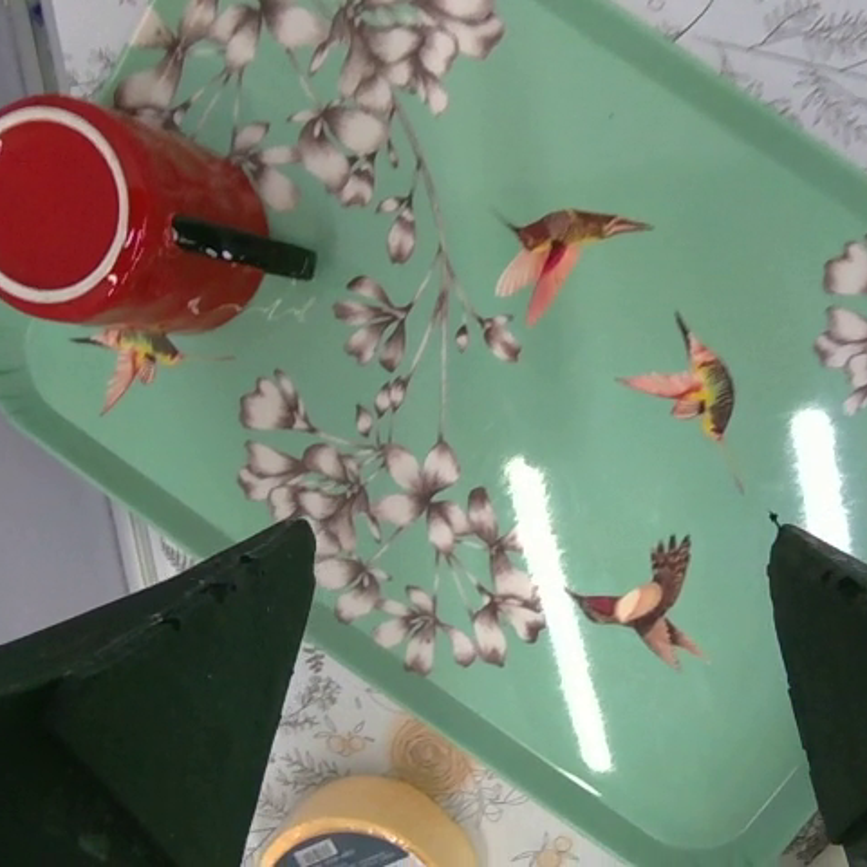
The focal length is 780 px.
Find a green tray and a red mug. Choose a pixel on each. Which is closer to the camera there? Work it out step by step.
Green tray: pixel (494, 468), depth ≈ 35.8 cm
Red mug: pixel (111, 215), depth ≈ 27.7 cm
Depths: 27.7 < 35.8
Closer: red mug
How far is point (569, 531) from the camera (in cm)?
35.7
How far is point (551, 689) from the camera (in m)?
0.367
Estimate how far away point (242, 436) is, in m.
0.371
